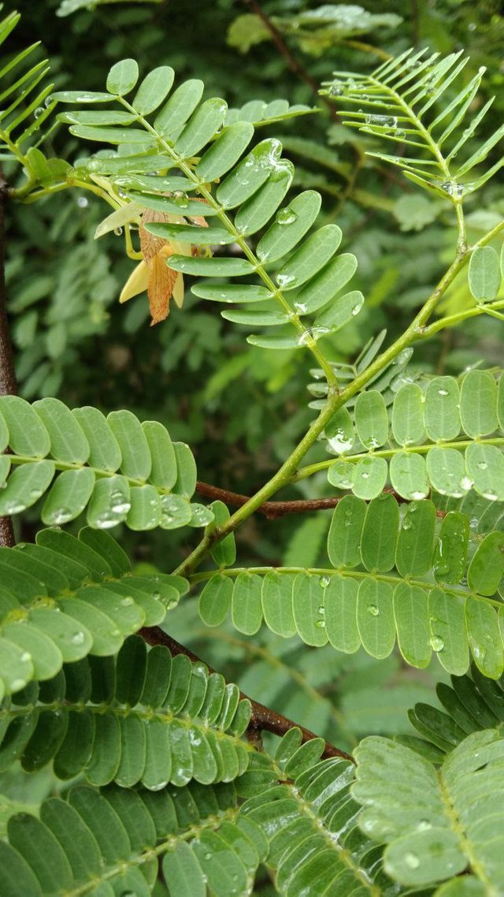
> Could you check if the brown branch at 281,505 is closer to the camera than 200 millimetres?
no
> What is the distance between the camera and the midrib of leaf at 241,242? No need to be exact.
The depth is 293 millimetres.
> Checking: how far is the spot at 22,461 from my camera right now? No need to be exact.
The camera is 268 millimetres from the spot at 22,461.
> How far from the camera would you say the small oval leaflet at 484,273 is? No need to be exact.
The camera is 283 millimetres from the small oval leaflet at 484,273.
